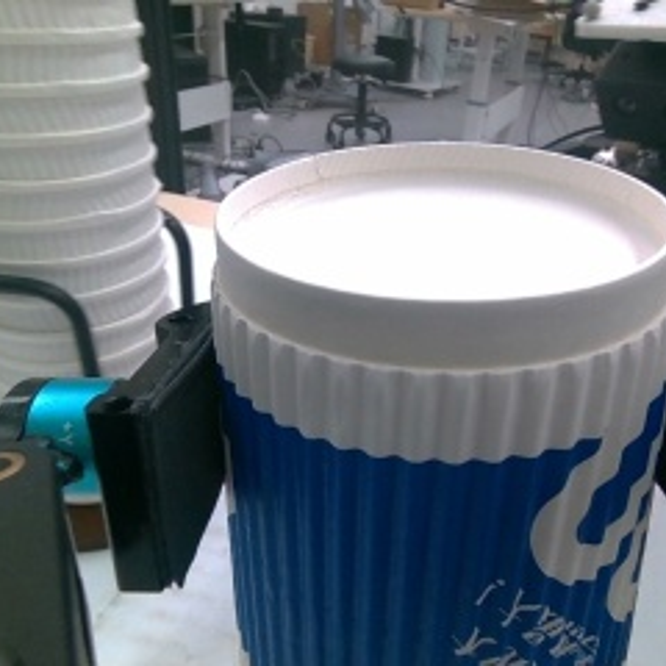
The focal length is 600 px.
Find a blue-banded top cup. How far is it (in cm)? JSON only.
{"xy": [392, 367], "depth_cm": 6.4}
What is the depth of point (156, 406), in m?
0.073
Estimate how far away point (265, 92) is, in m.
3.981
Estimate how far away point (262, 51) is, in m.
3.878
